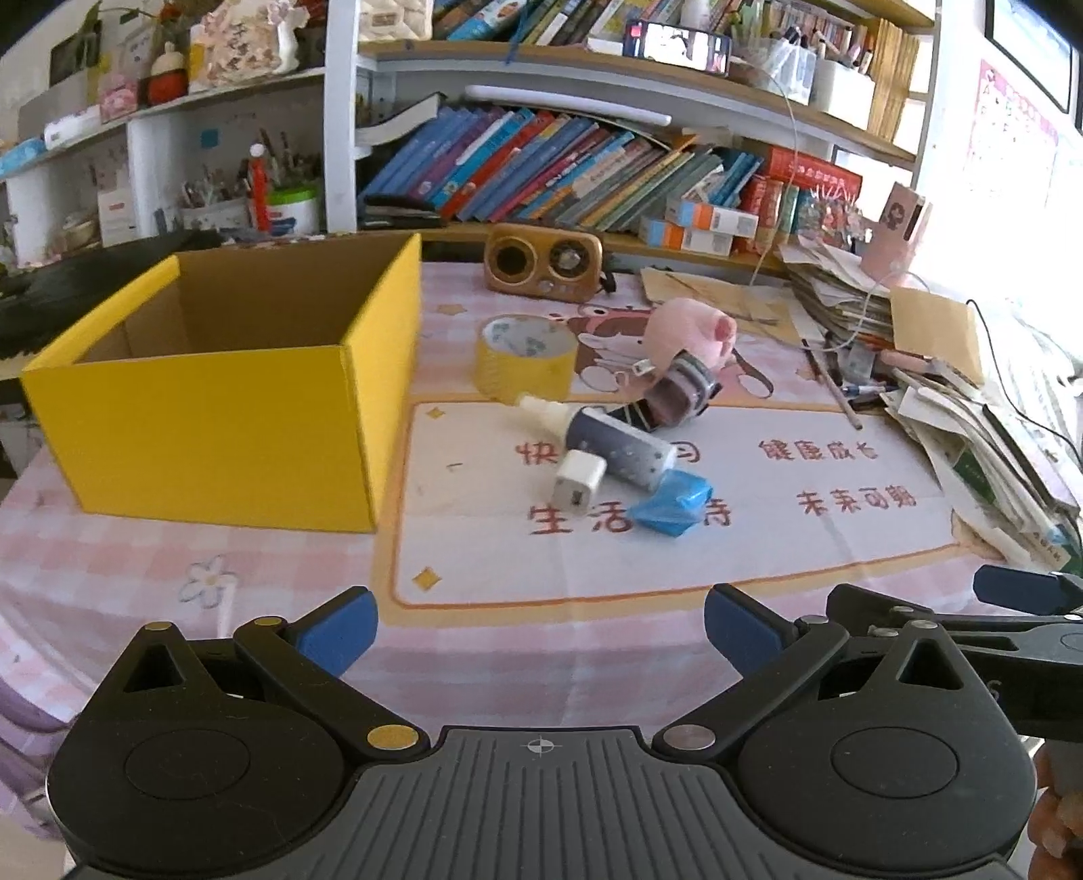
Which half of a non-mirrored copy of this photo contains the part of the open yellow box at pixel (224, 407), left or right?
left
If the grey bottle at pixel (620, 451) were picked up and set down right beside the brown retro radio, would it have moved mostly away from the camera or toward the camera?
away from the camera
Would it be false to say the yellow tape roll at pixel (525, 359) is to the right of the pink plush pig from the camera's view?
yes
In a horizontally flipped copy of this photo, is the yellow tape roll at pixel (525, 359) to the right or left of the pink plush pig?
right
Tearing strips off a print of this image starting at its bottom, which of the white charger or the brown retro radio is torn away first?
the white charger
